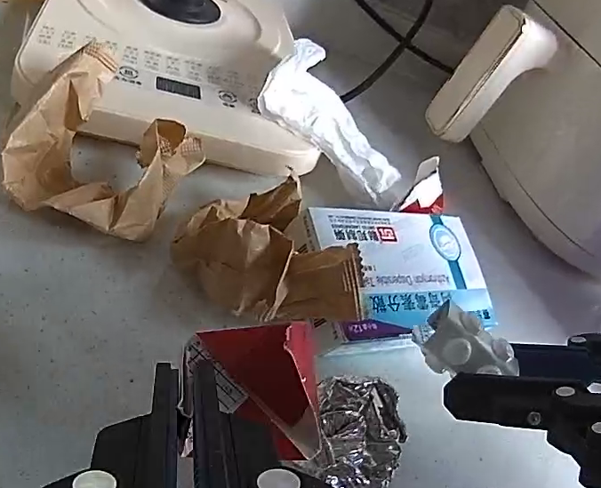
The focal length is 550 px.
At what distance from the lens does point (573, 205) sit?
1.183 ft

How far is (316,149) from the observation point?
282 mm

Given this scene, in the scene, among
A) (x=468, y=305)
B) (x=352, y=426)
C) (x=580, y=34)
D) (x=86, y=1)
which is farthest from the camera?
(x=580, y=34)

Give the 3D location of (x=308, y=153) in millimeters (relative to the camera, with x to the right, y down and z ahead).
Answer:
(5, -46, 278)

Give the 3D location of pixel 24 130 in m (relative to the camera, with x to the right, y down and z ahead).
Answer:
(-0.111, -0.047, 0.199)

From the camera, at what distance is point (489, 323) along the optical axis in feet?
0.88

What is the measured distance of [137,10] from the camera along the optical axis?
0.31m

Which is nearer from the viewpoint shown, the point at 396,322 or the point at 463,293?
the point at 396,322

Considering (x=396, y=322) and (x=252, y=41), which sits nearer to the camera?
(x=396, y=322)

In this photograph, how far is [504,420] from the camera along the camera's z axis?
177 millimetres

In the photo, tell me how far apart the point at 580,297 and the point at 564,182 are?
3.49 inches

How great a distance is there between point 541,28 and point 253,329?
31.2 cm

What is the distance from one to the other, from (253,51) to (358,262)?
17.7cm

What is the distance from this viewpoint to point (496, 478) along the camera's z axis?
0.23 meters

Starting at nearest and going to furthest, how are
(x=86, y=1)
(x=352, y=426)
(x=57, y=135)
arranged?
1. (x=352, y=426)
2. (x=57, y=135)
3. (x=86, y=1)

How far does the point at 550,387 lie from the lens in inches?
6.61

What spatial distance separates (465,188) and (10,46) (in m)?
0.33

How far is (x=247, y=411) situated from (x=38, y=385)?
0.269 ft

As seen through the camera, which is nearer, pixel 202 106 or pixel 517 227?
pixel 202 106

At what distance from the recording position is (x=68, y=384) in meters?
0.17

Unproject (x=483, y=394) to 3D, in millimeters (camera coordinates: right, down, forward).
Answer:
(68, 53, 186)

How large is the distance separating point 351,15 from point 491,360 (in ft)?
1.15

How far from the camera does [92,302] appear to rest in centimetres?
19.7
